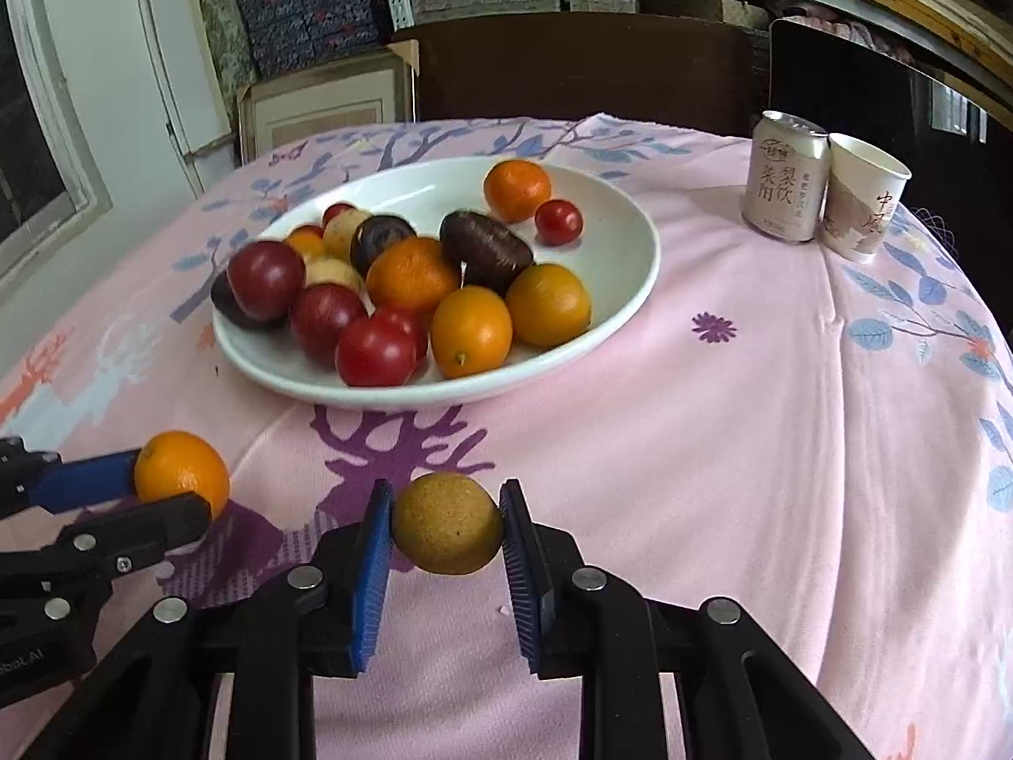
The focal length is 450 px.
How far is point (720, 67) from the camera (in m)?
0.684
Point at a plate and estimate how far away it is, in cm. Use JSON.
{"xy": [614, 257], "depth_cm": 23.6}
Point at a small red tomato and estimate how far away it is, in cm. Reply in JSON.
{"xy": [557, 221], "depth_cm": 25.5}
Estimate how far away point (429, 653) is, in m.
0.129
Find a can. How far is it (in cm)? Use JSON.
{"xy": [790, 148], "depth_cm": 21.2}
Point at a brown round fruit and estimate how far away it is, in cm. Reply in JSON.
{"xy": [447, 526], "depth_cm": 10.8}
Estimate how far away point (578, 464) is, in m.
0.170
